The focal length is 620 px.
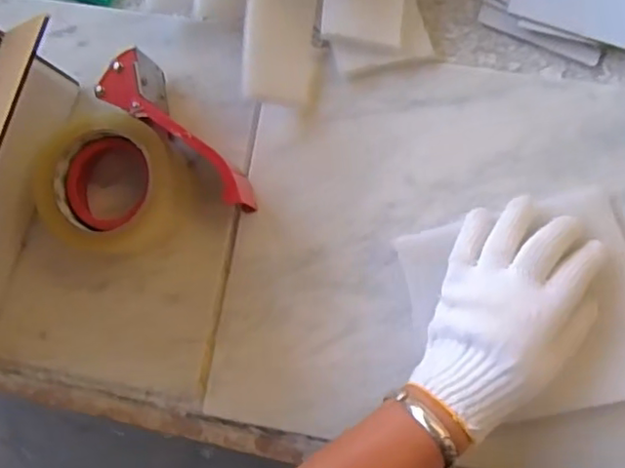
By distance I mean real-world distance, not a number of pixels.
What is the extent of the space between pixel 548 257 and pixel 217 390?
0.881 feet

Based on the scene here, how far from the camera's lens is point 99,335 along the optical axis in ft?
1.673

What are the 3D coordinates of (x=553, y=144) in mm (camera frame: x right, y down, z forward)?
(185, -68, 473)

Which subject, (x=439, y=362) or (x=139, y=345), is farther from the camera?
(x=139, y=345)

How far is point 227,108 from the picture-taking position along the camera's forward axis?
0.520 m

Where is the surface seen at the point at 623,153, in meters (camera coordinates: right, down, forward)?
(0.234, -0.060, 0.462)

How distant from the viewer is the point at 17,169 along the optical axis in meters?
0.470

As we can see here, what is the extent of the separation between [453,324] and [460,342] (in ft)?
0.043

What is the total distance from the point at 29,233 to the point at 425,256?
0.316m

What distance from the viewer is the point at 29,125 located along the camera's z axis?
468 millimetres

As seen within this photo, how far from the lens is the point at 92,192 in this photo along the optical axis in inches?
20.27

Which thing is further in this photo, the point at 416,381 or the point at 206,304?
the point at 206,304

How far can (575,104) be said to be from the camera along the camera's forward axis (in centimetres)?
47.5

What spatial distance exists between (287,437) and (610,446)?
240 millimetres

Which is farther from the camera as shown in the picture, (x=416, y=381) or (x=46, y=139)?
(x=46, y=139)

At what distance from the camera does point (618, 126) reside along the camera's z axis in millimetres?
466

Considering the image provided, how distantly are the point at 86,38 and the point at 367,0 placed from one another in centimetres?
24.2

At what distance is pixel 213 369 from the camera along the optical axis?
0.491 meters

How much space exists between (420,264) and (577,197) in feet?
0.416

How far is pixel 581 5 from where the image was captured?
1.574 feet

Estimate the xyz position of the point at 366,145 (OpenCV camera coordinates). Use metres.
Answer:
(0.042, -0.068, 0.485)
